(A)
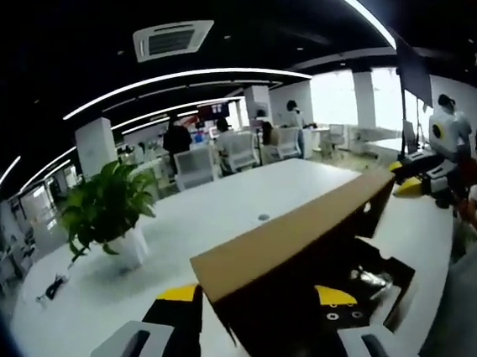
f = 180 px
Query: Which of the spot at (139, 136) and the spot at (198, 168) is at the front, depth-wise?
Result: the spot at (198, 168)
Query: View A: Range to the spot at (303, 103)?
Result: about 5.11 meters
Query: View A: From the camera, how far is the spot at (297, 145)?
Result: about 3.17 meters
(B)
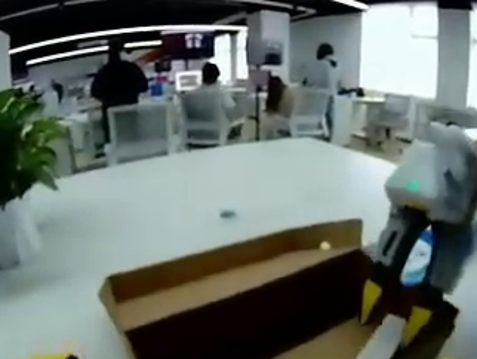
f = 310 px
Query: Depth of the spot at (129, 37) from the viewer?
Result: about 5.95 meters
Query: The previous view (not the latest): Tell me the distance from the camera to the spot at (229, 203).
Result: about 0.77 meters
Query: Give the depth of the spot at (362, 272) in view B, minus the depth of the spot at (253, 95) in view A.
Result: -5.22 meters
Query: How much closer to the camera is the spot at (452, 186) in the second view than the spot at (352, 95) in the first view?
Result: 3.44 meters
